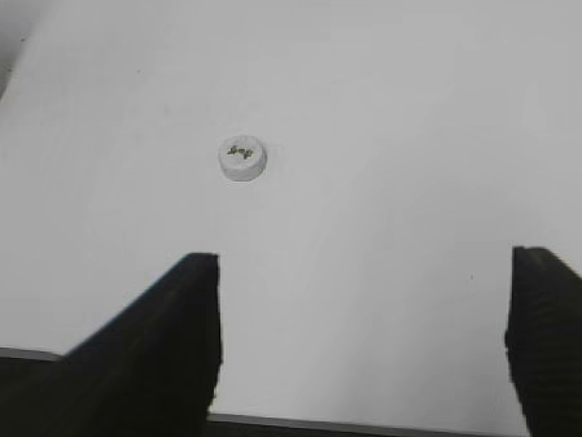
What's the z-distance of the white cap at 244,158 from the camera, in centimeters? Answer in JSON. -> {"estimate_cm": 41}
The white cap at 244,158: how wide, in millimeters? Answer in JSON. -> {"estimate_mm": 28}
